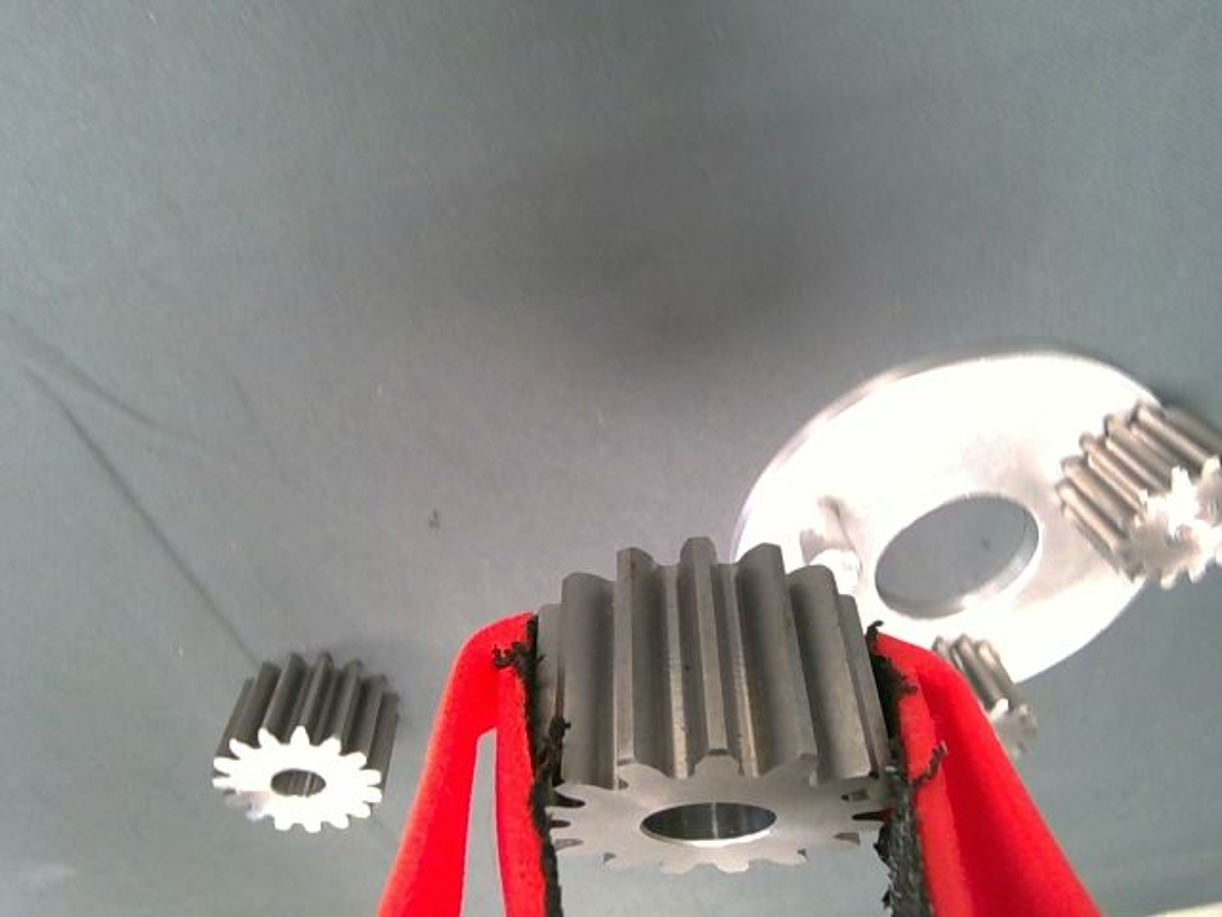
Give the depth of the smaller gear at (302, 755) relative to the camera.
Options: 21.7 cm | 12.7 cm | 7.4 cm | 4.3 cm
21.7 cm
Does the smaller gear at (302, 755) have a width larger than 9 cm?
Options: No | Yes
No
